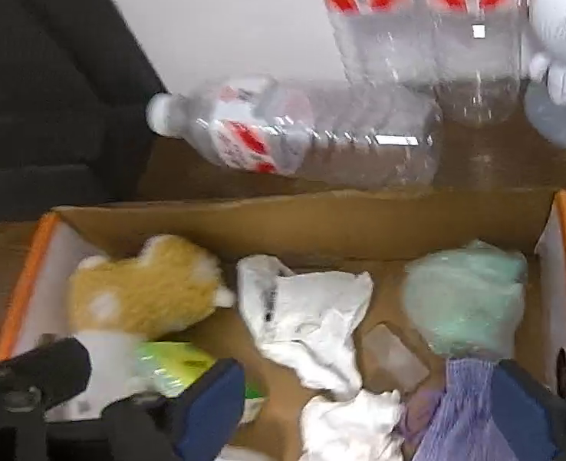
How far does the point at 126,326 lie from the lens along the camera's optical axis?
1.100 ft

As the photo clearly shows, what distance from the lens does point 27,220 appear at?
19.33 inches

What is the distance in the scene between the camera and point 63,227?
1.240 feet

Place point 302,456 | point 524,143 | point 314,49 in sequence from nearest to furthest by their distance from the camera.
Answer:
point 302,456 → point 524,143 → point 314,49

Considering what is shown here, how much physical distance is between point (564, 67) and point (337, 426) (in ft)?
0.886

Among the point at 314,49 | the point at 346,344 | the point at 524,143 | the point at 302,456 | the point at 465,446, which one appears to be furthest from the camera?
the point at 314,49

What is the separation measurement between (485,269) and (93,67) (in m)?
0.315

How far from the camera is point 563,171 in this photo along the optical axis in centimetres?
35.0

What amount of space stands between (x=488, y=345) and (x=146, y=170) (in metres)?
0.319

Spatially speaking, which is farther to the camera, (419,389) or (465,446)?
(419,389)

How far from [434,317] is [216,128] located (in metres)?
0.202

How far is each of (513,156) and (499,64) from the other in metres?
0.065

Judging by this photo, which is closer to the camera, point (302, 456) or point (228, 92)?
point (302, 456)

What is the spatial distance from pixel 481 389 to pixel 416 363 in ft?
0.181

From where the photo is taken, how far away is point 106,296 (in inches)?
13.30

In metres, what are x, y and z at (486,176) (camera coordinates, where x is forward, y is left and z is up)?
(0.366, -0.136, 0.037)

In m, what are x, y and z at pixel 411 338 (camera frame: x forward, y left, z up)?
(0.318, -0.073, -0.062)

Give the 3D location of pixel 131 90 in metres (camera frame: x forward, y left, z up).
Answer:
(0.455, 0.128, 0.115)

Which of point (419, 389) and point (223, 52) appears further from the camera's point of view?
point (223, 52)

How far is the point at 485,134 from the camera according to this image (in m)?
0.387

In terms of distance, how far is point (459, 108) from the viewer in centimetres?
38.7

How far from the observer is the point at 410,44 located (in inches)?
13.65

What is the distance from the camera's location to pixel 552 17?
291 millimetres
